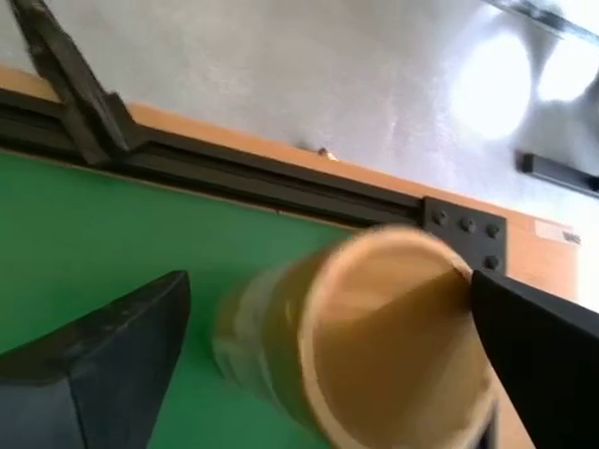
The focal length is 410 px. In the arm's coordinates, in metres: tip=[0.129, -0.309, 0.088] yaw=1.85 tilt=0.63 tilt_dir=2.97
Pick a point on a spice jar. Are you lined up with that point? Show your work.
Spice jar: pixel (379, 337)
Going straight down, the gripper lands at: (329, 290)
Error right in the image ≈ 0.009 m
Error up in the image ≈ -0.012 m
Image right, in the arm's axes = (cos(yaw), sin(yaw)) = (cos(1.85), sin(1.85)) = (-0.276, 0.961)
Image up, in the arm's axes = (-sin(yaw), cos(yaw)) = (-0.961, -0.276)
Move = error right × image right + error up × image up = 0.009 × (-0.276, 0.961) + (-0.012) × (-0.961, -0.276) = (0.009, 0.012) m
Target = tip + move = (0.129, -0.309) + (0.009, 0.012) = (0.138, -0.297) m
Distance to move = √(0.009² + 0.012²) = 0.015 m
Lined up (within 0.02 m)? 0.015 < 0.02, so yes
